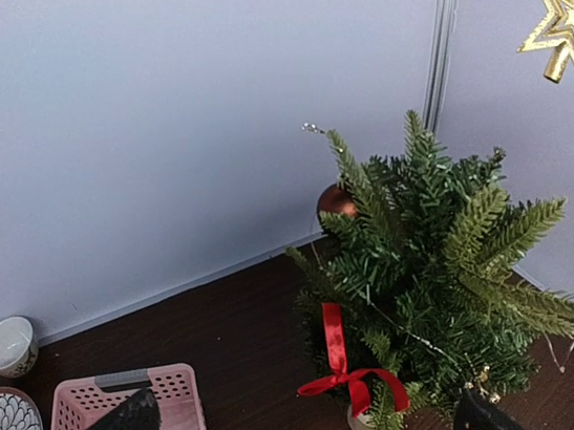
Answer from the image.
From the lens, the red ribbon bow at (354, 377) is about 228 mm away.
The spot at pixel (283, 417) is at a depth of 442 mm.
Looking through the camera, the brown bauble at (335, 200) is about 287 mm away.
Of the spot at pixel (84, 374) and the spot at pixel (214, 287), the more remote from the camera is the spot at pixel (214, 287).
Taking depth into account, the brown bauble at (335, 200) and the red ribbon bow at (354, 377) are 139 mm apart.
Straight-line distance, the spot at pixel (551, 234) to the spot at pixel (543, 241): 30 mm.
